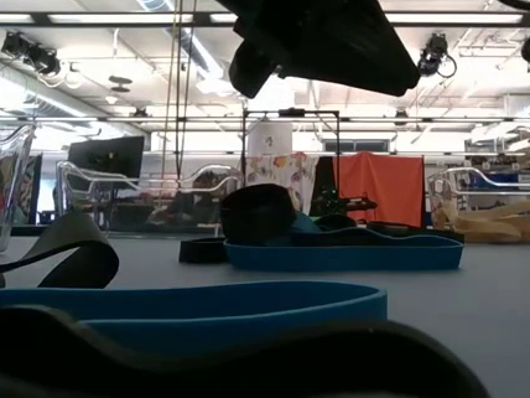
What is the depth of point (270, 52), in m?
0.254
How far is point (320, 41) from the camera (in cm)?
21.1
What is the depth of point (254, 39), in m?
0.275
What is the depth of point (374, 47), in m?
0.220
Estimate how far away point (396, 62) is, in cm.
23.0
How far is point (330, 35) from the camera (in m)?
0.204
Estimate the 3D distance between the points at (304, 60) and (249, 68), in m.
0.050
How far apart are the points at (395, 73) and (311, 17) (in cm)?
6.5
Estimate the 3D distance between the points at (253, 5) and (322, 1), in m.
0.037
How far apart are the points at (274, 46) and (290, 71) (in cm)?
1.8
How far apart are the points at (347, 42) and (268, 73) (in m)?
0.113
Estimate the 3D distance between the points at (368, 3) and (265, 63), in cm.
10.7
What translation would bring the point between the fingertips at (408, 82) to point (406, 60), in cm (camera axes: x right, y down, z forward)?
-0.4, -1.0, -1.3
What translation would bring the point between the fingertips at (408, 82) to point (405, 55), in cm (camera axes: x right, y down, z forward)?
-0.4, -1.3, -1.4
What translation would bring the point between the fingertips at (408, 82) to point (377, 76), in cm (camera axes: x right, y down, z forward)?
-1.9, -0.4, -0.1
